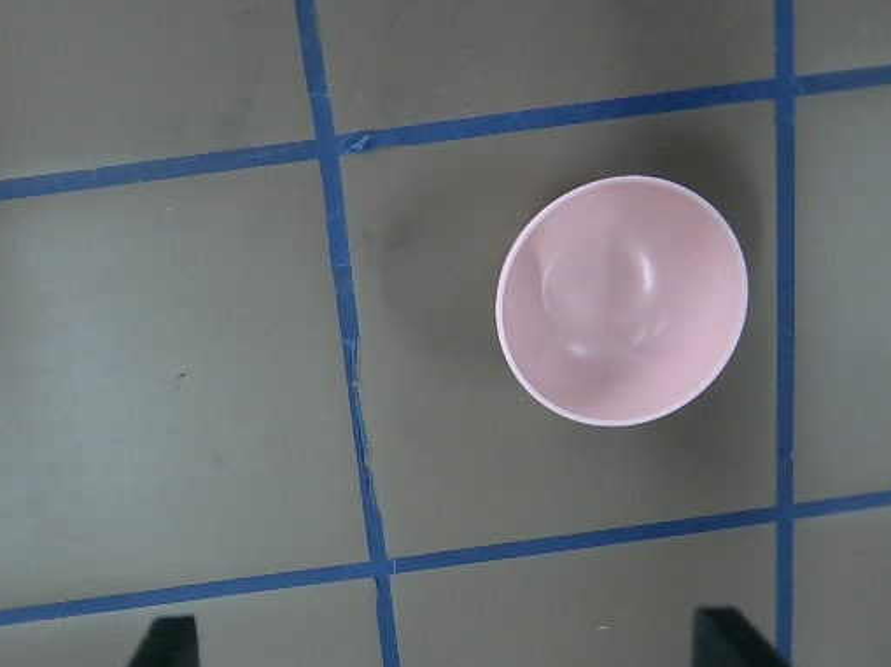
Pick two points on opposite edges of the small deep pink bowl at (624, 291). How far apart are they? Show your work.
Actual size ≈ 11.8 cm
Edges: (621, 177), (621, 424)
Size in the image = 424 - 177 = 247 px
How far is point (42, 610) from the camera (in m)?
0.466
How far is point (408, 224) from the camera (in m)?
0.424
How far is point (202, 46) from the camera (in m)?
0.399
